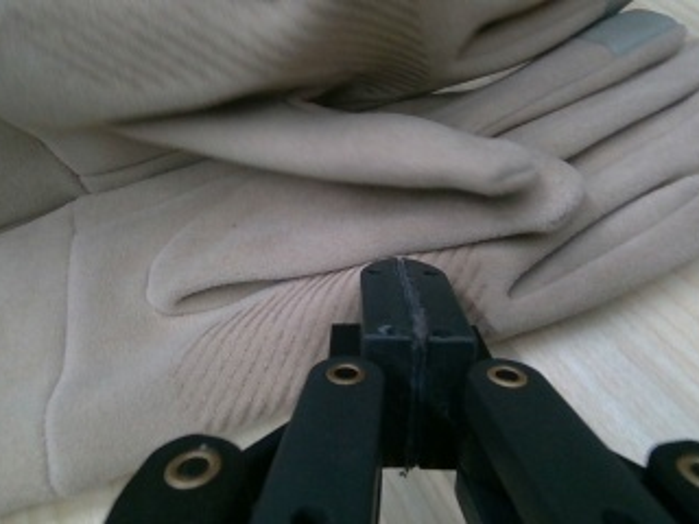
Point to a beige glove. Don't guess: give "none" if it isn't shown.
<219, 328>
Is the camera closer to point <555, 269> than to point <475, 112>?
Yes
